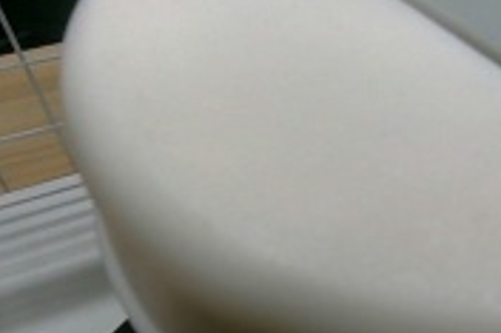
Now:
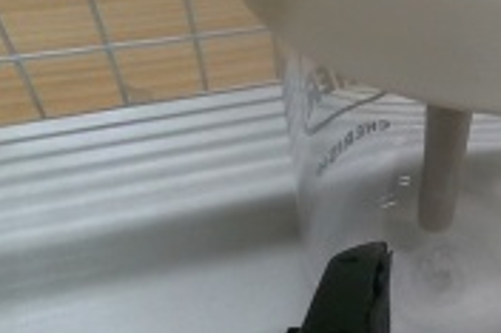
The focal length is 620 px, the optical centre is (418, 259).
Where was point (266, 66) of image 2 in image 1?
hidden
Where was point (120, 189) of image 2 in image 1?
[80, 236]
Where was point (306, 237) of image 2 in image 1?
hidden
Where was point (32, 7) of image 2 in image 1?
out of view
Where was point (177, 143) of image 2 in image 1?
hidden
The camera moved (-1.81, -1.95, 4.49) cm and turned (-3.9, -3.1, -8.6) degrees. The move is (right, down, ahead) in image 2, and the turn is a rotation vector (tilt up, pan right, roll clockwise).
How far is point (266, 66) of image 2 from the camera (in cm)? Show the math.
In image 1: hidden, so can't triangulate
Depth by eye: about 24.1 cm
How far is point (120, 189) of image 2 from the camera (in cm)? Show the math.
In image 1: (80, 236)
Lens distortion: small
Corrected for the turn = (80, 236) rotated by (3.9, 3.1, 8.6) degrees = (130, 148)
Shift in y = 148 - 189 = -41 px
Pixels from centre = 148 - 259 = -111 px
Depth = (focal length * move down - pixels from centre * move ahead) / shift = (620 * (-1.95) - (-111) * 4.49) / (-41) = (-1209 - (-498.39)) / (-41) = -710.61 / (-41) = 17.3 cm
